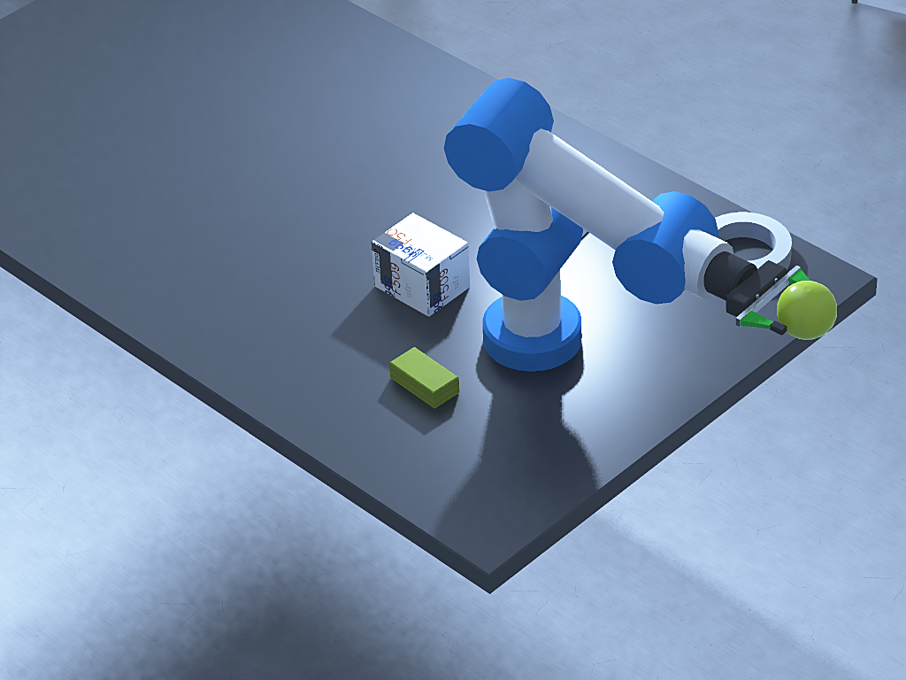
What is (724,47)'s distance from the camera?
4.714 m

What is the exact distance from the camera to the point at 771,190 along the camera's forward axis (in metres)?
4.403

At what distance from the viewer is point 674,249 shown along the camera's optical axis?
9.926ft

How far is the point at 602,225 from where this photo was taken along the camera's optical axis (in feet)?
9.976

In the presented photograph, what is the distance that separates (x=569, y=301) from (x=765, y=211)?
1.220m

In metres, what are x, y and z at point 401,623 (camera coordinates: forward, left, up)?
(3.708, 0.070, -0.384)

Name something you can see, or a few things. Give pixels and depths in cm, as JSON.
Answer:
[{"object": "box", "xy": [420, 264], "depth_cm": 321.7}]

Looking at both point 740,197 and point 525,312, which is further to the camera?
point 740,197

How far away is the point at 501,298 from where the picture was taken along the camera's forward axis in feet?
10.555

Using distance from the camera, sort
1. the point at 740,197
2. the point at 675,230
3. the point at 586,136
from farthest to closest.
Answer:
the point at 740,197
the point at 586,136
the point at 675,230

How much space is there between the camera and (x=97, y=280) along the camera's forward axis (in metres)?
3.329

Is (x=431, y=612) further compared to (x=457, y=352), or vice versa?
(x=431, y=612)

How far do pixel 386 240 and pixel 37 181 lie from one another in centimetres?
51.2

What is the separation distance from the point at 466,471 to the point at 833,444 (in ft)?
3.429

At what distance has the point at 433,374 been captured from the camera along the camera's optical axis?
3.133m

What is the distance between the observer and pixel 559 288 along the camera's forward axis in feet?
10.332

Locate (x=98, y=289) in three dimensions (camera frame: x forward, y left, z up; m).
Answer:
(3.314, 0.429, 0.061)

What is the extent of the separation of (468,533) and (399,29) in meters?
0.979
